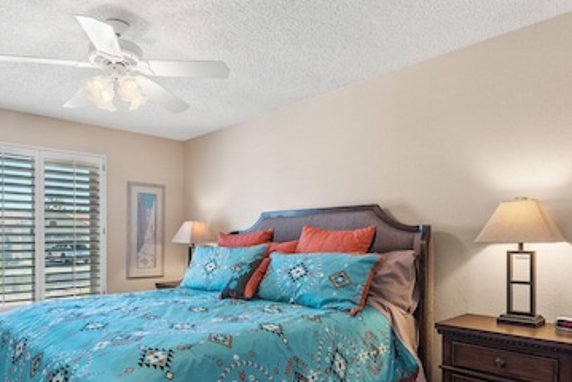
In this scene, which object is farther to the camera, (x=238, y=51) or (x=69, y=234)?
(x=69, y=234)

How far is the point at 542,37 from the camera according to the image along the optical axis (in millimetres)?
2776

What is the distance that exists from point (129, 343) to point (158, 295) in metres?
1.47

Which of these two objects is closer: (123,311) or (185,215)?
(123,311)

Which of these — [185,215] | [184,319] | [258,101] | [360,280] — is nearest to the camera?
[184,319]

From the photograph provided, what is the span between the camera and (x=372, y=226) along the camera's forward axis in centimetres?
326

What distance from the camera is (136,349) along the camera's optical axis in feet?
5.44

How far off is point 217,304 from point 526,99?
2259 millimetres

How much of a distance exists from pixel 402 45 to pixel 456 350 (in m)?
1.91

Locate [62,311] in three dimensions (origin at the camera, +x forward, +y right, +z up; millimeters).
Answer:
(2443, -1343, -724)

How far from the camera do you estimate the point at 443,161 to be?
10.2ft

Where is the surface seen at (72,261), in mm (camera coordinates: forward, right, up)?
(4264, -2212, -738)

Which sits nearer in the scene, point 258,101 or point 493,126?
point 493,126

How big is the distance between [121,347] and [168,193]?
366 cm

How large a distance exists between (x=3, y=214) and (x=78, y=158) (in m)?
0.92

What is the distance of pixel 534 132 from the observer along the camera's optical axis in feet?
9.04

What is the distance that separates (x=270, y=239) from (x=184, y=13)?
6.58ft

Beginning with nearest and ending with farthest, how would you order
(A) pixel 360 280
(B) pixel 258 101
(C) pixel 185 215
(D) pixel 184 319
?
(D) pixel 184 319, (A) pixel 360 280, (B) pixel 258 101, (C) pixel 185 215

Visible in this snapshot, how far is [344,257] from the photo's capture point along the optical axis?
112 inches

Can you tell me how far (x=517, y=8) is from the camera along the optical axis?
2.62 m

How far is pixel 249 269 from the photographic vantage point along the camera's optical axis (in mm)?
3128

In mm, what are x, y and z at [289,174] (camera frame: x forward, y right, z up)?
(4114, 8, 133)

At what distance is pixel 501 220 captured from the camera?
7.92ft
